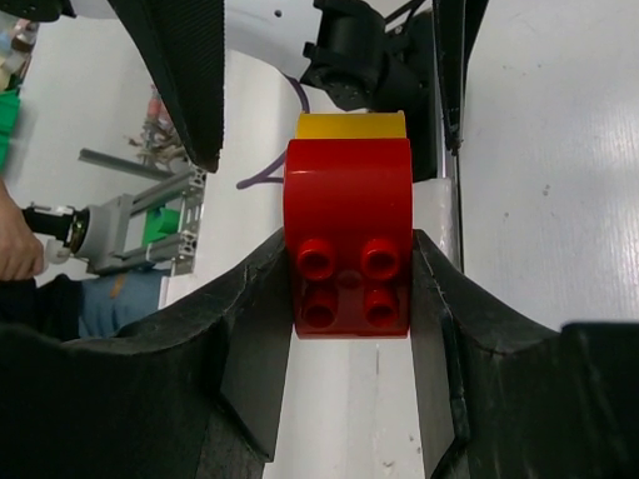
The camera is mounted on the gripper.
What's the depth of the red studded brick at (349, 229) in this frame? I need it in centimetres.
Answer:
Maybe 12.1 centimetres.
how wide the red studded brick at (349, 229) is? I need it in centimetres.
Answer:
It measures about 3.1 centimetres.
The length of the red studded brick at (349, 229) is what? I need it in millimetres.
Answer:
I'd guess 53 millimetres.
